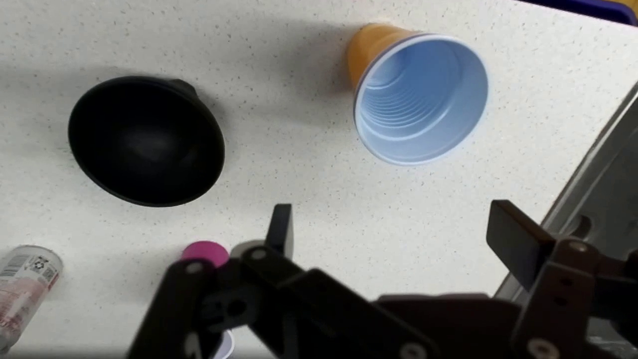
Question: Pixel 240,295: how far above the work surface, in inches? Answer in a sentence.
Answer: Relative to the work surface, the height of pixel 240,295 is 10.8 in.

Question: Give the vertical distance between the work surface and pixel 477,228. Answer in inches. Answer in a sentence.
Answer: Pixel 477,228 is 0.0 in above the work surface.

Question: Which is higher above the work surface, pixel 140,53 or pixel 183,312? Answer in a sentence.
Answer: The one that's higher is pixel 183,312.

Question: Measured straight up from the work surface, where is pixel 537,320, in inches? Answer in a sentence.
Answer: Pixel 537,320 is 11.9 in above the work surface.

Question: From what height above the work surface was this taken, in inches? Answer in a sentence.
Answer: The camera is 13.5 in above the work surface.

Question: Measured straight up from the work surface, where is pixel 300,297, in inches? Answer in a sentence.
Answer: Relative to the work surface, the height of pixel 300,297 is 11.3 in.

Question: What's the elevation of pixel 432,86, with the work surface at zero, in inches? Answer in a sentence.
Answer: Relative to the work surface, the height of pixel 432,86 is 2.8 in.

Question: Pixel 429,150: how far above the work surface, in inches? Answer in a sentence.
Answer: Measured up from the work surface, pixel 429,150 is at 4.6 in.

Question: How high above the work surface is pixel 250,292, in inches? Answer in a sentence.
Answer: Measured up from the work surface, pixel 250,292 is at 10.7 in.

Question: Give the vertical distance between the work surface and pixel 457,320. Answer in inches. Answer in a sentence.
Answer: Measured up from the work surface, pixel 457,320 is at 11.6 in.

